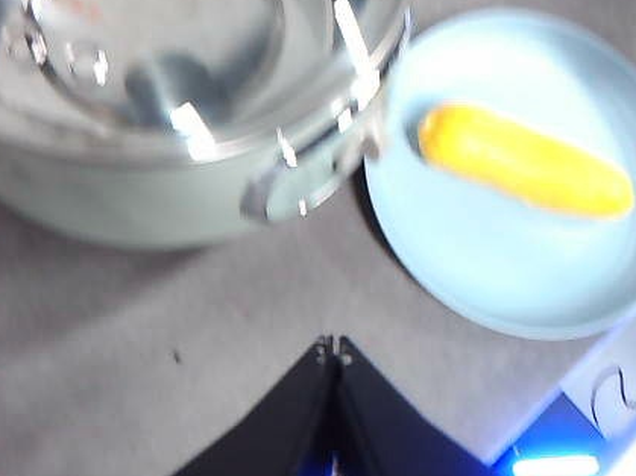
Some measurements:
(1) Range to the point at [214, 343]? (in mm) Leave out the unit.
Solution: 382
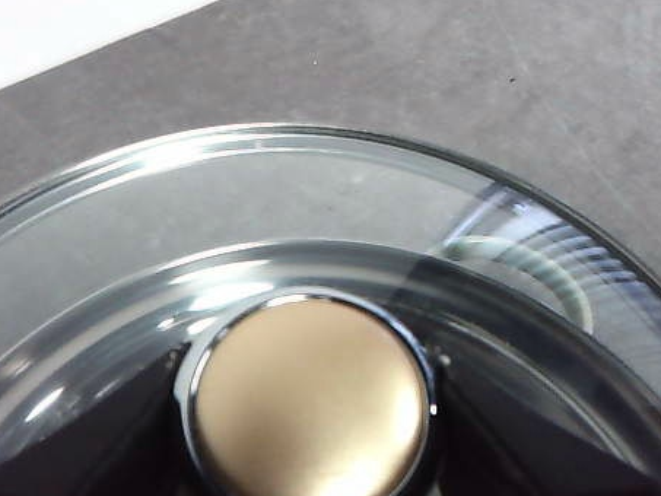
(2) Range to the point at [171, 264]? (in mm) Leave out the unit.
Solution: 171
